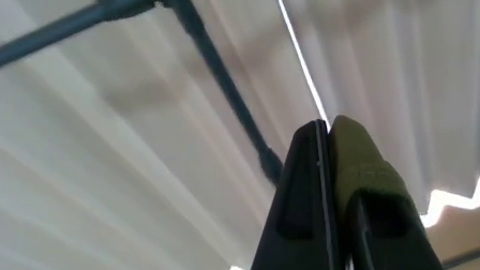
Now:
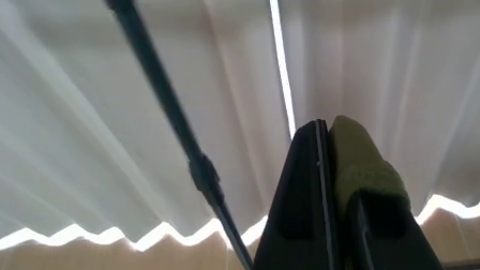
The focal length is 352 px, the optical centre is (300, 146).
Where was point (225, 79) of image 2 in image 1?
[262, 107]
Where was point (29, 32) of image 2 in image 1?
[103, 106]
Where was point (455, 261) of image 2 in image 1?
out of view
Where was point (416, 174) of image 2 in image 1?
[456, 152]
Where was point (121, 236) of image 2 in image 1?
out of view
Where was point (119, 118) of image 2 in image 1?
[181, 165]
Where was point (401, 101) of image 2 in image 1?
[419, 83]
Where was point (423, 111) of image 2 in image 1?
[443, 88]
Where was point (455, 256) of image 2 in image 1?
out of view
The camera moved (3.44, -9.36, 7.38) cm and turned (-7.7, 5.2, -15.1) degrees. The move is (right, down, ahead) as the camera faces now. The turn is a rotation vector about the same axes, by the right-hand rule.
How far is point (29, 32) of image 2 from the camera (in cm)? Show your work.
Match in image 1: (103, 106)
Lens distortion: small
With the camera's turn undone = (103, 106) rotated by (7.7, -5.2, 15.1) degrees = (77, -6)
Disparity in x = 77 - 29 = 48 px
Pixels from centre = 77 - 300 = -223 px
Depth = (focal length * move right - pixels from centre * move ahead) / disparity = (352 * 3.44 - (-223) * 7.38) / 48 = (1210.88 - (-1645.74)) / 48 = 2856.62 / 48 = 59.5 cm
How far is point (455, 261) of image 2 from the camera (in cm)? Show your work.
Match in image 1: out of view, so can't triangulate
Estimated depth: about 113.9 cm
